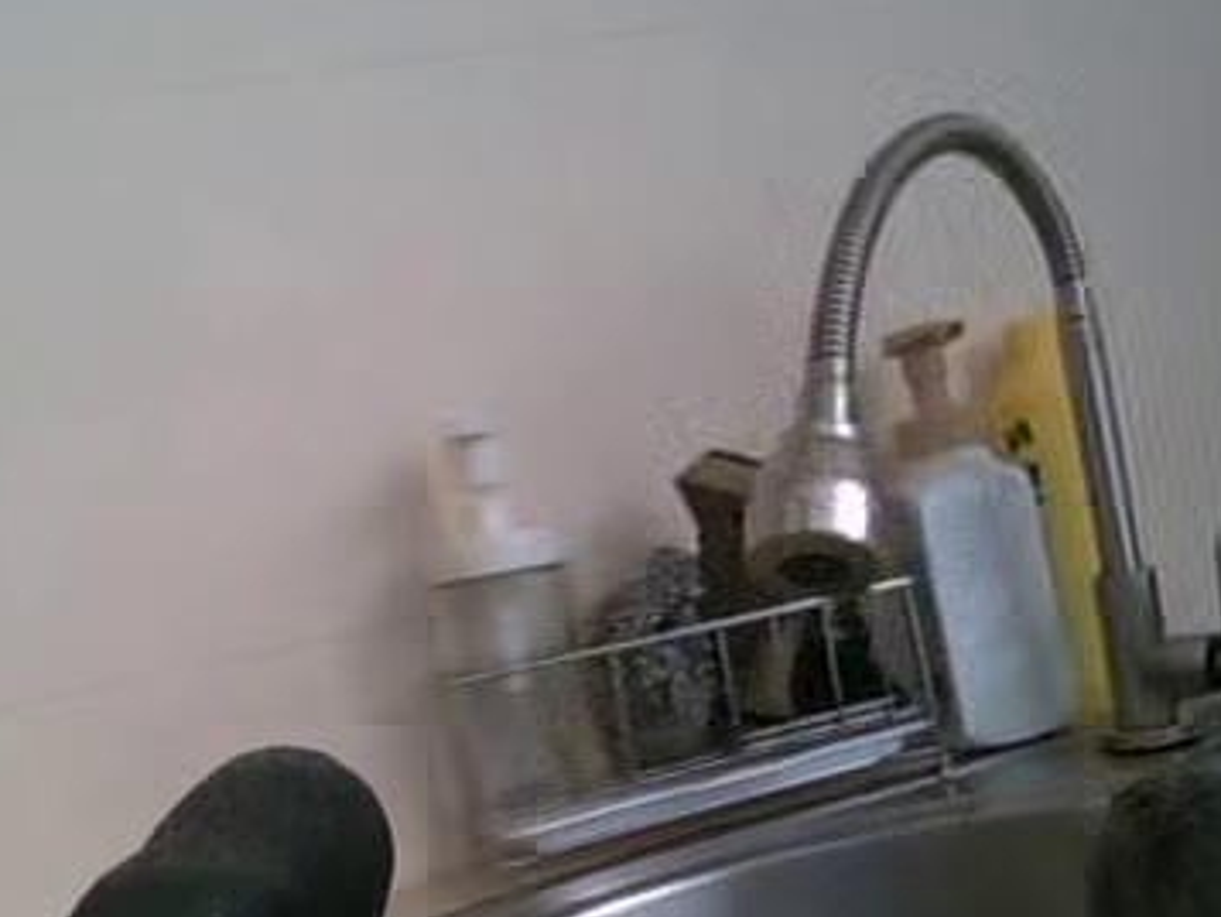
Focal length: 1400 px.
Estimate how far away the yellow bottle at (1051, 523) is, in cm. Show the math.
Physical size ≈ 19.2 cm
Edges: (1016, 322), (1085, 719)
Size in the image = √((1085 − 1016)² + (719 − 322)²) = 403 px
Depth = focal length × physical size ÷ size in the image = 1400 × 19.2 ÷ 403 = 66.7 cm
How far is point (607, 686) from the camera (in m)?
0.57
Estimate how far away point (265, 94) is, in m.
0.58
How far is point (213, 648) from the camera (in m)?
0.57
